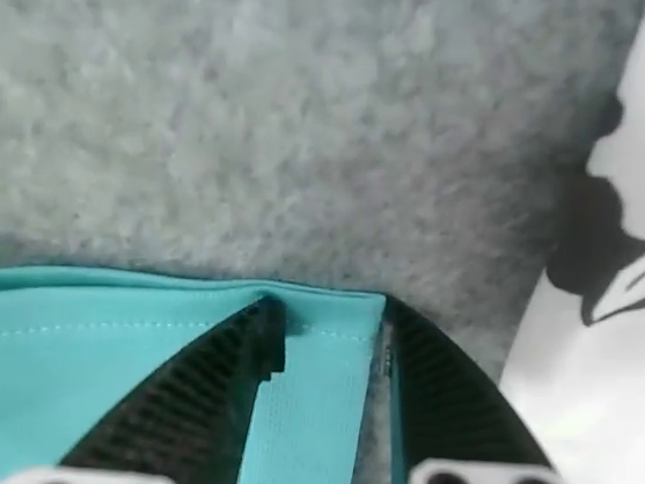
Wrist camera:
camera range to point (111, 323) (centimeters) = 12.0
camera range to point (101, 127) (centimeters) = 9.7
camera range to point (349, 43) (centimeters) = 8.7
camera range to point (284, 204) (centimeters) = 10.4
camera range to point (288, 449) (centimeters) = 14.3
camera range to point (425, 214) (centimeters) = 10.4
